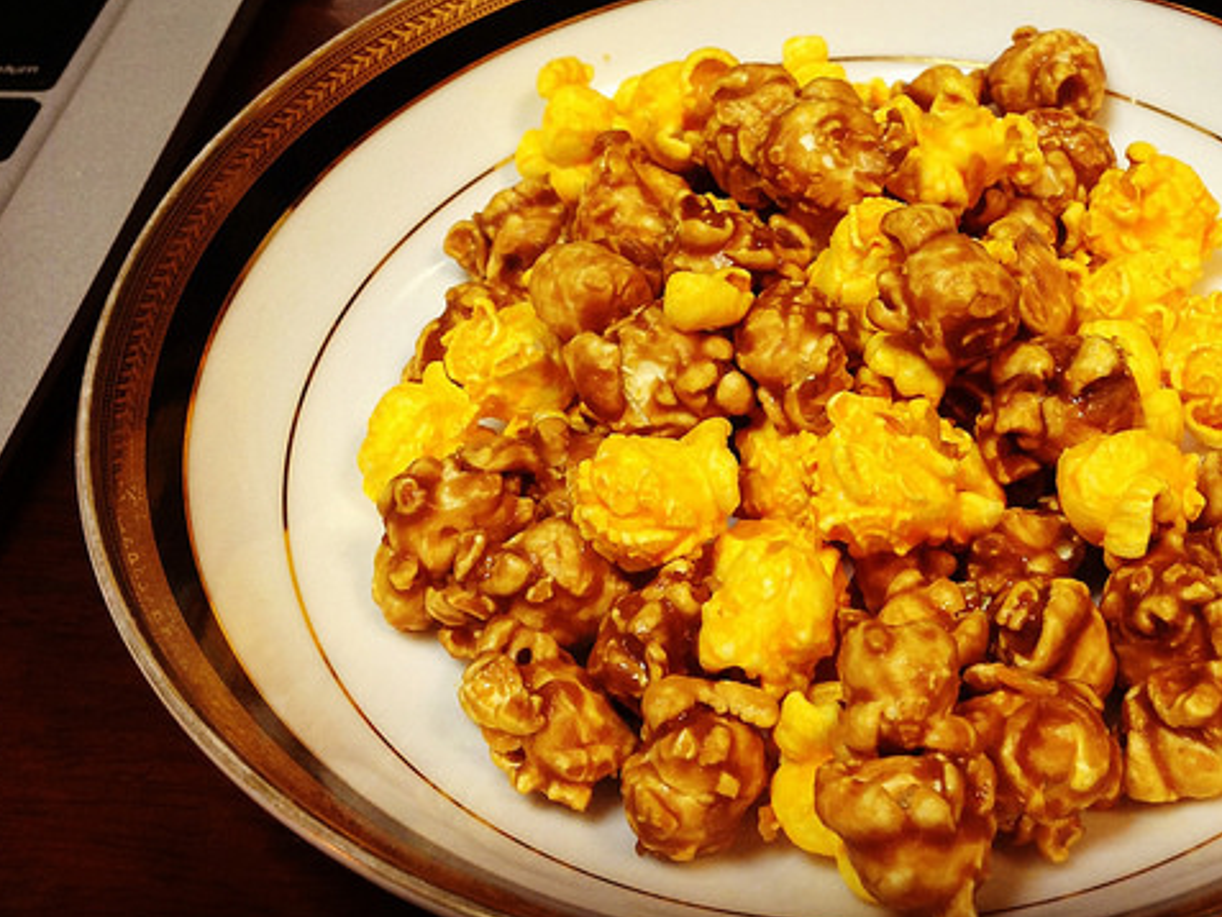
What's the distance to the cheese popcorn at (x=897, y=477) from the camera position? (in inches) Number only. 12.1
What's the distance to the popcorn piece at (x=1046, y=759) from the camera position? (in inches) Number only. 11.2
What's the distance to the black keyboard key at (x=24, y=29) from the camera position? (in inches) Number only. 16.3
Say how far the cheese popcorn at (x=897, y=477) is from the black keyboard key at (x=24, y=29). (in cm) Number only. 18.1
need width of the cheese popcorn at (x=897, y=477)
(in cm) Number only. 2.4
